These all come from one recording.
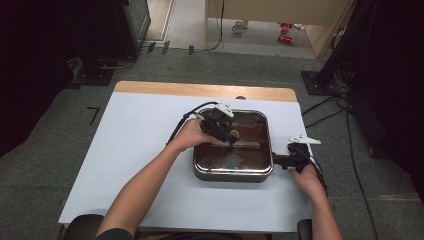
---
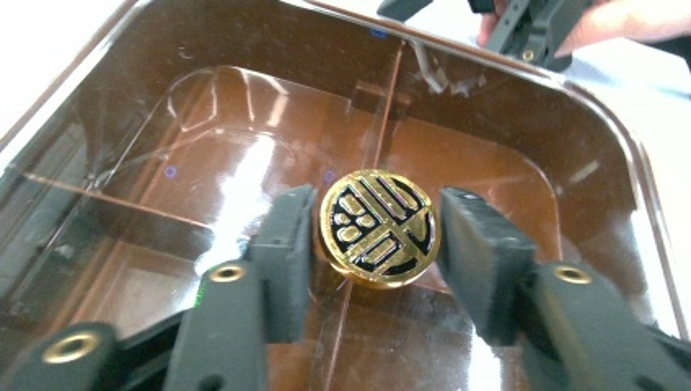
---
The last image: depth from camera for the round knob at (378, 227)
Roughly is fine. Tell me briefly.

Approximately 9cm.

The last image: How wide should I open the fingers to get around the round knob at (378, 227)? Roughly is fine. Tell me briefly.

Best guess: 3cm.

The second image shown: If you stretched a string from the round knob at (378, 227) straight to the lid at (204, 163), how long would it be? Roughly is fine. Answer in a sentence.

The distance is about 13cm.

